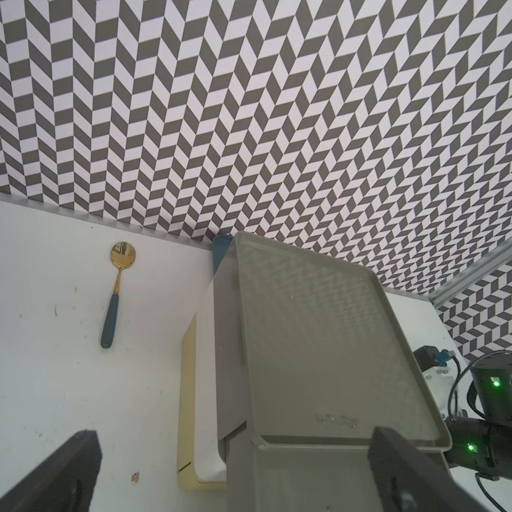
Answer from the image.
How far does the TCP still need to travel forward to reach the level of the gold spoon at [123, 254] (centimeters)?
Still 39.4 cm.
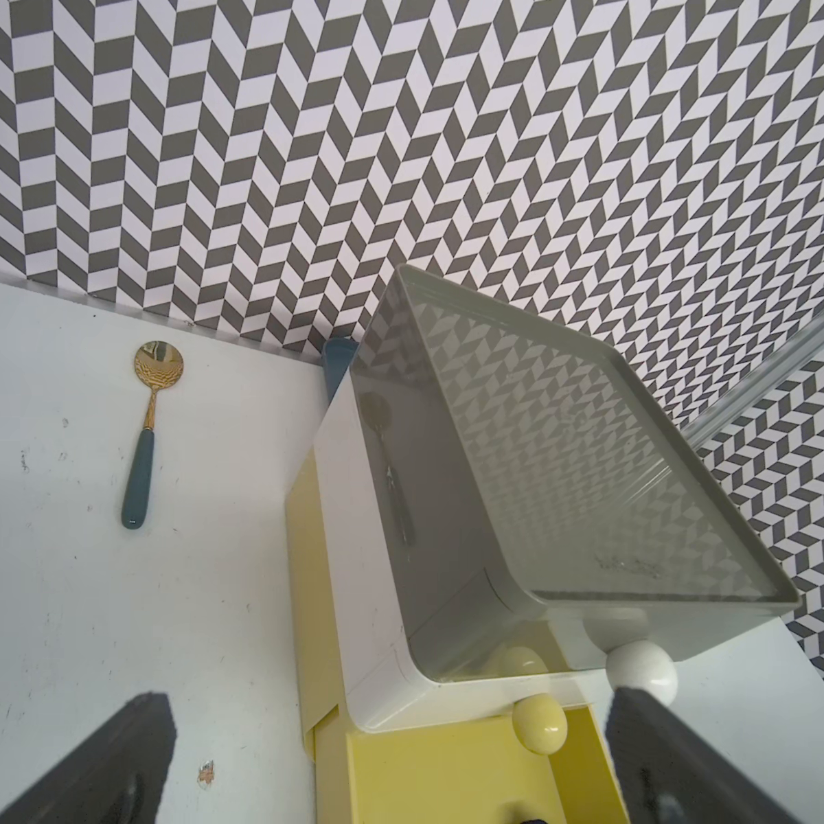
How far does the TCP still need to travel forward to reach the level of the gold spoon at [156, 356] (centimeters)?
Still 34.5 cm.
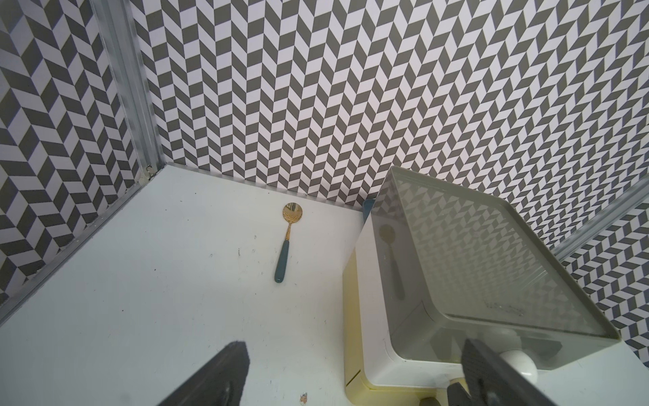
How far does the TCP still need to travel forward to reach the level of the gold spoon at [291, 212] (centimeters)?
Still 37.6 cm.
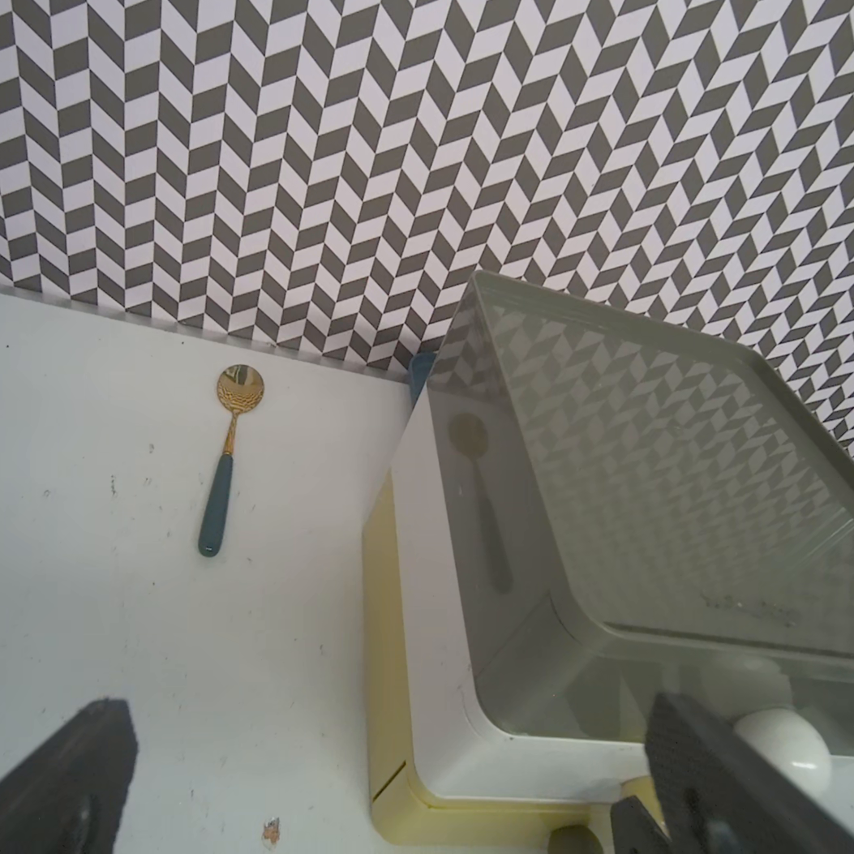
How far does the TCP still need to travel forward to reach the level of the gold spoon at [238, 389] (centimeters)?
Still 37.6 cm.
